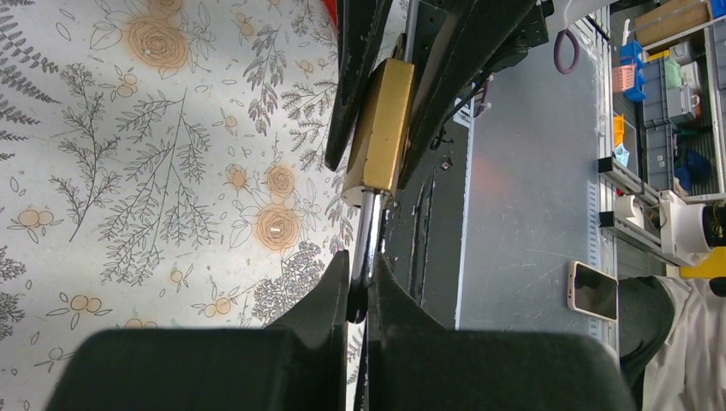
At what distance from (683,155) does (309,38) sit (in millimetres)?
3812

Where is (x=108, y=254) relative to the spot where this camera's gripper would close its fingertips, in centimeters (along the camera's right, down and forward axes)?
(-17.2, 1.2, 9.9)

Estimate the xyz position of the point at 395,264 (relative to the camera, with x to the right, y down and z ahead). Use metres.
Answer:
(0.032, 0.058, 0.393)

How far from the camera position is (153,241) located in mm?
265

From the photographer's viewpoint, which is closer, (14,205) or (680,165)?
(14,205)

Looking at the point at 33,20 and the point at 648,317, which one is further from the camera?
the point at 648,317

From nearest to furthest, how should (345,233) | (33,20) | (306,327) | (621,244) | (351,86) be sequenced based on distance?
(306,327) → (351,86) → (33,20) → (345,233) → (621,244)

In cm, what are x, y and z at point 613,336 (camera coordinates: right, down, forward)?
(46.2, 23.7, 67.6)

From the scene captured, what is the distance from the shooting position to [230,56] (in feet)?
1.04

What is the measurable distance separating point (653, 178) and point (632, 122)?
49.1 centimetres

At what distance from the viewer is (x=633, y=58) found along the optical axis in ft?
9.83

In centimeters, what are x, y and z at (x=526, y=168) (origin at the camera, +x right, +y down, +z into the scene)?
(24.9, -6.4, 56.6)

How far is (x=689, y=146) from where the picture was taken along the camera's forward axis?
302.2 centimetres

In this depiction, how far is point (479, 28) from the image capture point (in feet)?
0.33

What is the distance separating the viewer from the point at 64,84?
0.807 ft

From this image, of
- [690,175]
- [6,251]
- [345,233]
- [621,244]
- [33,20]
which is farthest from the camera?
[690,175]

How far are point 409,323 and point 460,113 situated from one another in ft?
1.47

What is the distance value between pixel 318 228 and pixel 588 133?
627 millimetres

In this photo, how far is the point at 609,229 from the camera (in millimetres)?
693

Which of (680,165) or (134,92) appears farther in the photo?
(680,165)

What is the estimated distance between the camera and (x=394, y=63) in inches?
4.37

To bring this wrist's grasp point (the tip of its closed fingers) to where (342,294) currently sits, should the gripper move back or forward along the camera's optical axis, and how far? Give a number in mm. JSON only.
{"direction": "back", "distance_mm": 52}

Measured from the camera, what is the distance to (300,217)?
0.34m

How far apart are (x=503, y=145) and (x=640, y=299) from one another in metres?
0.56

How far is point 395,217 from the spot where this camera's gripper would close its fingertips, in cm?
25.5

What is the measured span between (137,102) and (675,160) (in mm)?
3896

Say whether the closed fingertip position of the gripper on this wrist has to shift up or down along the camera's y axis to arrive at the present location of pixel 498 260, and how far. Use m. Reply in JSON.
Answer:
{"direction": "down", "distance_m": 0.050}
